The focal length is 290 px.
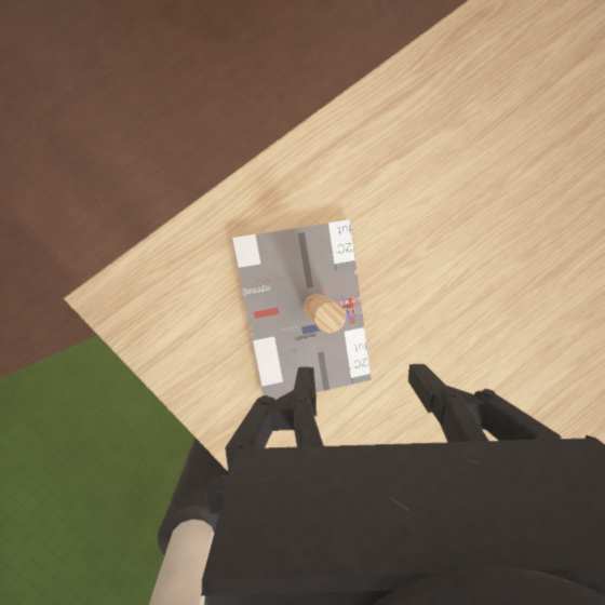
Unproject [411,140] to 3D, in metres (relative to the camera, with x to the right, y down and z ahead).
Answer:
(0.140, -0.209, 0.371)

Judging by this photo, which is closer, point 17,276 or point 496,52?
point 496,52

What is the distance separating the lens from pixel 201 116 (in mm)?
948

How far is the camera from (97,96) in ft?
2.951

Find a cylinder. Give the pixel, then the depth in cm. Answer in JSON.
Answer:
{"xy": [324, 312], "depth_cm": 29.4}

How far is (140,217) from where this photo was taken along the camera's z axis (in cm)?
96.3

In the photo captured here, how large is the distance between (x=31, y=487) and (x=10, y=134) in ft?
3.366

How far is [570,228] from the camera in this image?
1.384 feet

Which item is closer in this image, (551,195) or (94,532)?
(551,195)

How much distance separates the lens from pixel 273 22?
94.1cm

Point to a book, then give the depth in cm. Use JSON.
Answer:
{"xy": [283, 295], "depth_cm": 36.2}

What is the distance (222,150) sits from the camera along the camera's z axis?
0.971m

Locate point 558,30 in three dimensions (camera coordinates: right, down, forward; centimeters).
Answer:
(33.7, -35.9, 37.9)

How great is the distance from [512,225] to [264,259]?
1.162 feet

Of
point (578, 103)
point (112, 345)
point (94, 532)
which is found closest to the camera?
point (112, 345)

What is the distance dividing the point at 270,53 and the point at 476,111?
0.878 metres

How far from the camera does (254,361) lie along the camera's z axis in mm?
381

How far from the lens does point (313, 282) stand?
1.198 feet

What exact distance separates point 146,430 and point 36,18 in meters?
1.239
